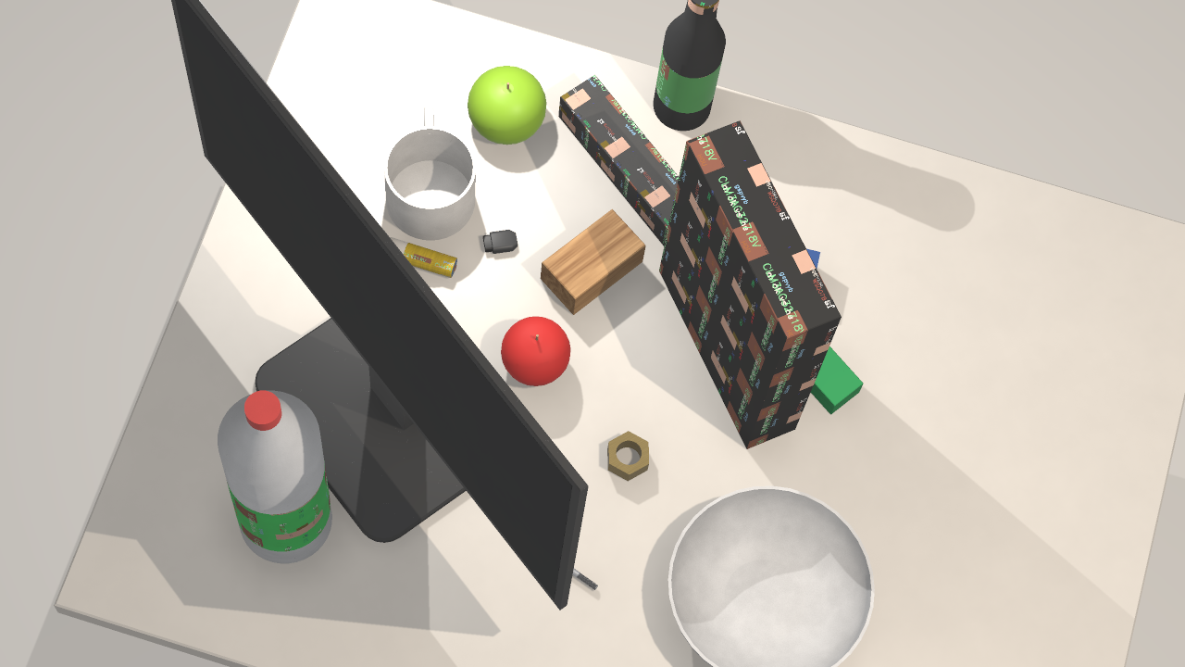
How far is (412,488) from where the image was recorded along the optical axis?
226.8 cm

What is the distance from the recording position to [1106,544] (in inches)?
90.47

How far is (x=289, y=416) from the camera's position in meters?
2.006

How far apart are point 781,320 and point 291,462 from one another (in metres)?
0.437

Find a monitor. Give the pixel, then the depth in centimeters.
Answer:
(387, 334), 205.0 centimeters

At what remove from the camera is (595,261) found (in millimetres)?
2330

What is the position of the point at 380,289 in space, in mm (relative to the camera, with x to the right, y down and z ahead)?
(-175, -36, 1968)

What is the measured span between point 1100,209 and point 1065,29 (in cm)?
93.2

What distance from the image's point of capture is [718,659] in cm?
221.0

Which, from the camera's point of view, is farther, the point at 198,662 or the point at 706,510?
the point at 198,662

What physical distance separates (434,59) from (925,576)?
2.381 ft

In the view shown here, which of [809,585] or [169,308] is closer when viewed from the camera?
[809,585]

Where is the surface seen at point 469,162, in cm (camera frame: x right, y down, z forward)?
(-12.1, -16.9, 234.9)

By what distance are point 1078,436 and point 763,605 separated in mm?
362

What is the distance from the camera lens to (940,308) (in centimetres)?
238.0

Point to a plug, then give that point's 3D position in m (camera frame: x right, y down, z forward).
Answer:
[500,242], at (-0.092, -0.091, 2.367)

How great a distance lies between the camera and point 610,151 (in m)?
2.373

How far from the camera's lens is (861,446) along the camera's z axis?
2.321 metres

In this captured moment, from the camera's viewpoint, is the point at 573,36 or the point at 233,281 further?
the point at 573,36
